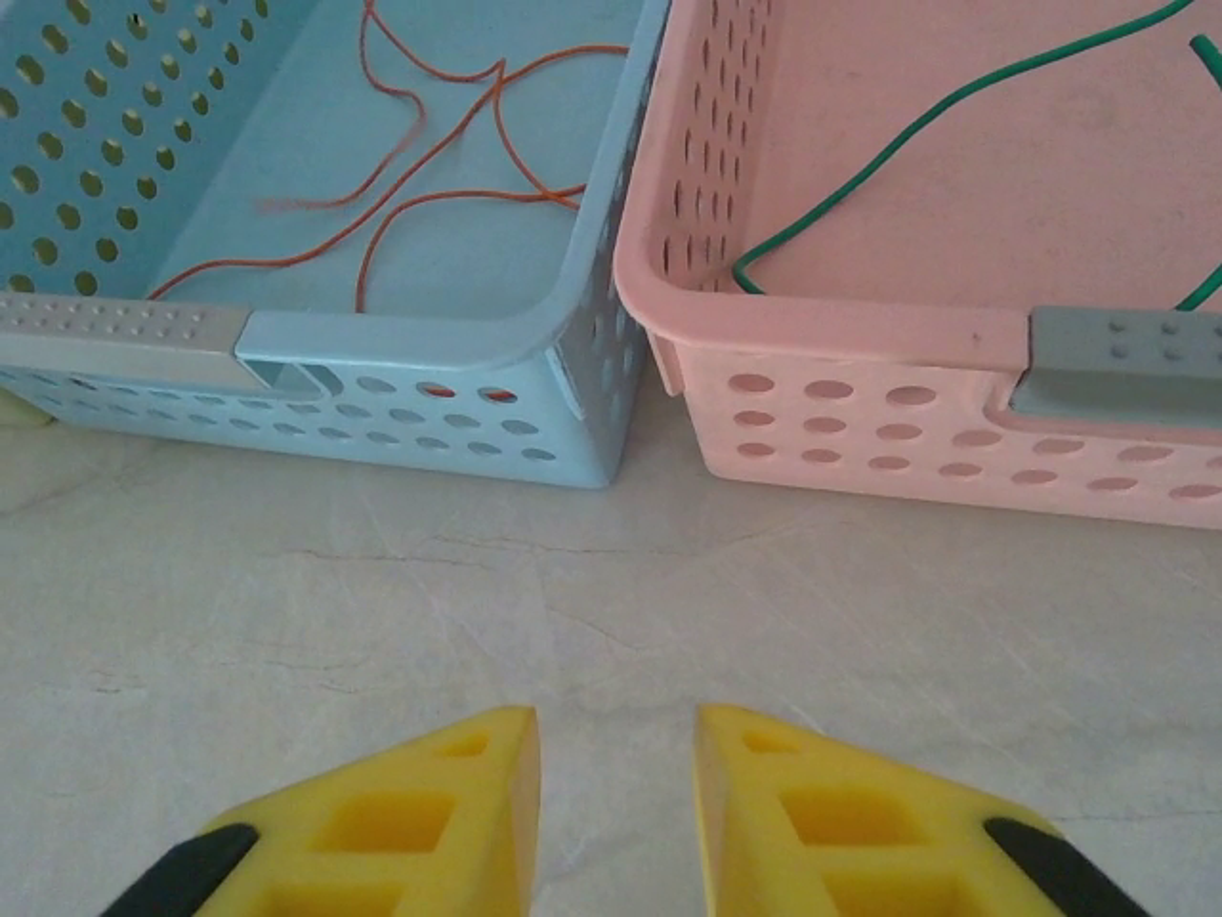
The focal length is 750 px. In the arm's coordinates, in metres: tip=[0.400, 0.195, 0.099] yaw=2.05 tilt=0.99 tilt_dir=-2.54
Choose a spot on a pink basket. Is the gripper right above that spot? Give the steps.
Pink basket: at (1066, 190)
Spot straight below the gripper: (686, 808)
Offset right in the image ≈ 0.121 m
Offset up in the image ≈ 0.158 m
Image right, in the arm's axes = (cos(yaw), sin(yaw)) = (cos(2.05), sin(2.05)) = (-0.461, 0.887)
Image up, in the arm's axes = (-sin(yaw), cos(yaw)) = (-0.887, -0.461)
Move = offset right × image right + offset up × image up = 0.121 × (-0.461, 0.887) + 0.158 × (-0.887, -0.461) = (-0.196, 0.034) m
Target = tip + move = (0.400, 0.195) + (-0.196, 0.034) = (0.204, 0.229) m
Length of the move = √((-0.196)² + 0.034²) = 0.199 m
Lined up (within 0.02 m)? 0.199 ≥ 0.02, so no
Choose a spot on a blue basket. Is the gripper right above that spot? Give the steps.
Blue basket: at (155, 115)
Spot straight below the gripper: (686, 808)
Offset right in the image ≈ -0.175 m
Offset up in the image ≈ 0.231 m
Image right, in the arm's axes = (cos(yaw), sin(yaw)) = (cos(2.05), sin(2.05)) = (-0.461, 0.887)
Image up, in the arm's axes = (-sin(yaw), cos(yaw)) = (-0.887, -0.461)
Move = offset right × image right + offset up × image up = -0.175 × (-0.461, 0.887) + 0.231 × (-0.887, -0.461) = (-0.124, -0.262) m
Target = tip + move = (0.400, 0.195) + (-0.124, -0.262) = (0.276, -0.067) m
Length of the move = √((-0.124)² + (-0.262)²) = 0.290 m
Lined up (within 0.02 m)? 0.290 ≥ 0.02, so no
